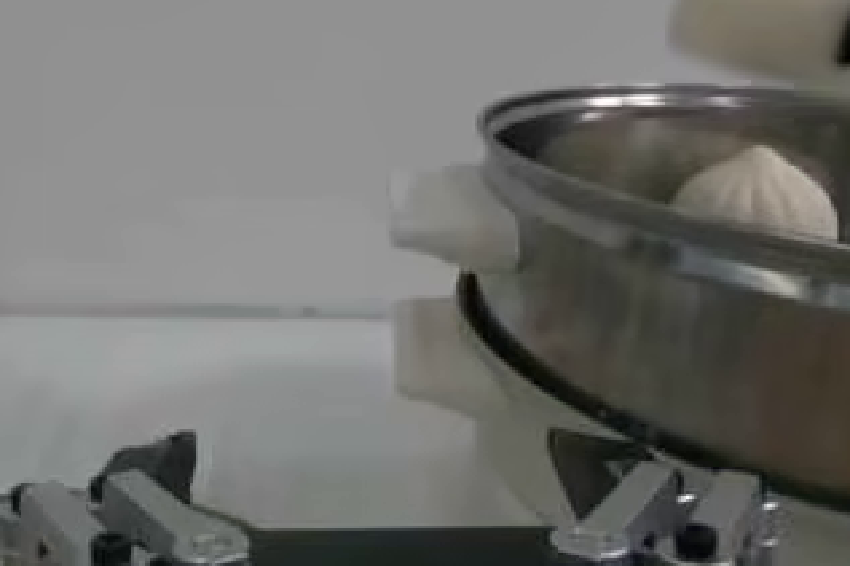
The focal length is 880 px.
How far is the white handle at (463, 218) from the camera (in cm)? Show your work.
Real size ≈ 4.3 cm
Opposite edges: (392, 218), (513, 218)
Apparent size = 513 - 392 = 121 px
Distance = focal length · real size / apparent size = 880 · 4.3 / 121 = 31.3 cm
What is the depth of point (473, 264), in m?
0.314
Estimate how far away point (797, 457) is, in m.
0.240
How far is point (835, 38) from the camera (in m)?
0.289
